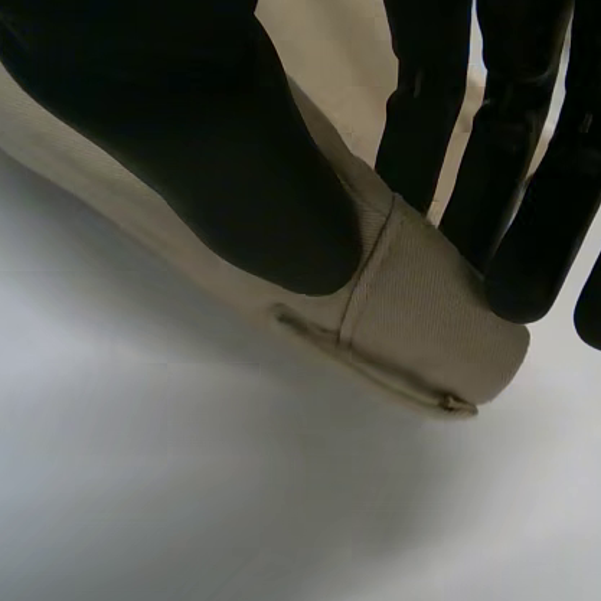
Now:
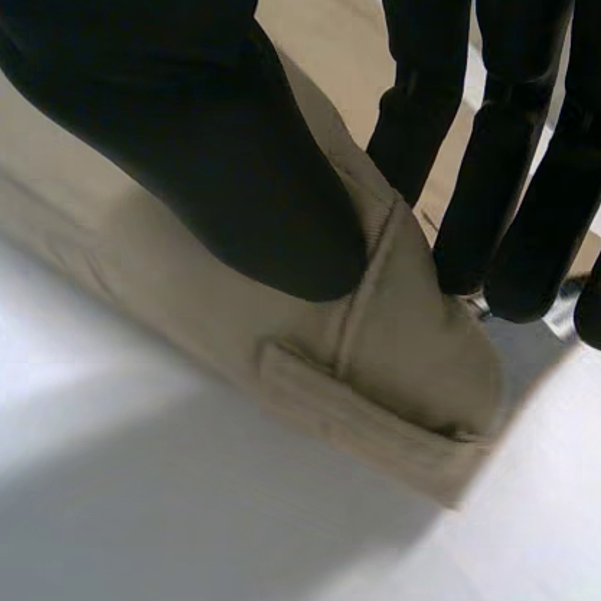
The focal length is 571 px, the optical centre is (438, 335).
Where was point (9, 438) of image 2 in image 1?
[79, 465]
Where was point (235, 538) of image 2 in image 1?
out of view
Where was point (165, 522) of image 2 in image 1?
[188, 594]
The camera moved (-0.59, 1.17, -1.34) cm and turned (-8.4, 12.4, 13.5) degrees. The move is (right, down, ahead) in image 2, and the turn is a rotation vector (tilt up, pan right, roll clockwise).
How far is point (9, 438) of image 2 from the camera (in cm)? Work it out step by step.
In image 1: (79, 465)
Lens distortion: too large to triangulate
Estimated depth ≈ 13.9 cm
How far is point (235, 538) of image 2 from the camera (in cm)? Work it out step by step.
In image 1: out of view, so can't triangulate
Estimated depth ≈ 15.6 cm
